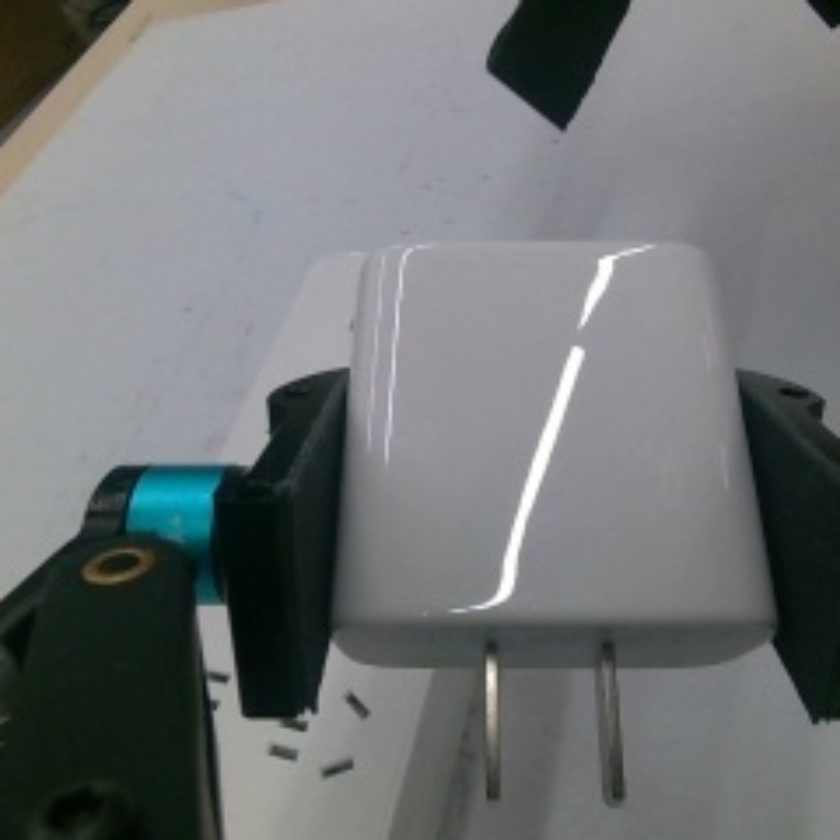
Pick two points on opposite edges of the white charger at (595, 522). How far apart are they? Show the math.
True size ≈ 4.1 cm
Edge pixels: (341, 512), (757, 529)
Size in pixels = sqrt((757 - 341)^2 + (529 - 512)^2) = 416 px
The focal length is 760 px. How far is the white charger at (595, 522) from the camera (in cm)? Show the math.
Depth = focal length * true size / size in pixels = 760 * 4.1 / 416 = 7.5 cm
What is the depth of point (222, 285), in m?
0.33
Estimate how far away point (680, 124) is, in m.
0.31
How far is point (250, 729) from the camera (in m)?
0.18
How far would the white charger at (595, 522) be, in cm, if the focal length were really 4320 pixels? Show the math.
Depth = focal length * true size / size in pixels = 4320 * 4.1 / 416 = 42.6 cm
